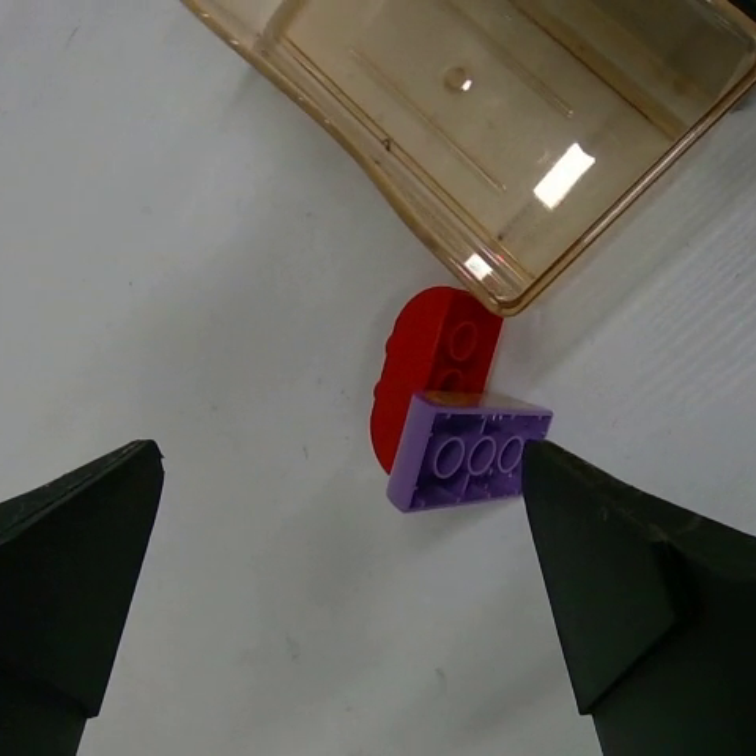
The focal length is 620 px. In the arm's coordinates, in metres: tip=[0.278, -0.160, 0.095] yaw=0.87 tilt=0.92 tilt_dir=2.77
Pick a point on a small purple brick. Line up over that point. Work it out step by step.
Small purple brick: at (470, 451)
Spot straight below the gripper: (408, 430)
Gap right in the image ≈ 0.023 m
Gap up in the image ≈ -0.004 m
Image right, in the arm's axes = (cos(yaw), sin(yaw)) = (cos(0.87), sin(0.87)) = (0.645, 0.764)
Image up, in the arm's axes = (-sin(yaw), cos(yaw)) = (-0.764, 0.645)
Move = gap right × image right + gap up × image up = 0.023 × (0.645, 0.764) + (-0.004) × (-0.764, 0.645) = (0.018, 0.015) m
Target = tip + move = (0.278, -0.160) + (0.018, 0.015) = (0.296, -0.145) m
Distance to move = √(0.018² + 0.015²) = 0.023 m
Lined up before moving (within 0.02 m)? 0.023 ≥ 0.02, so no
